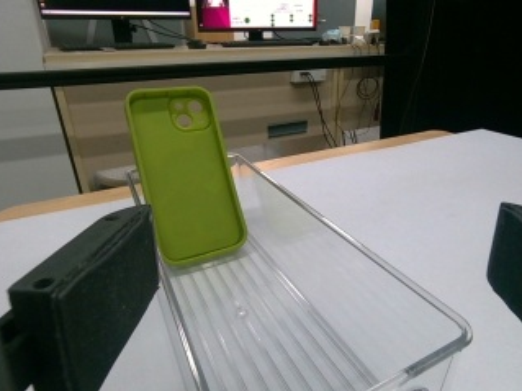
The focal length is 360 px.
Operator: How long is the green phone case from one end to the other?
Robot: Approximately 15.4cm.
Operator: To grasp the green phone case, what opening width is needed?
Robot: Approximately 7.5cm.
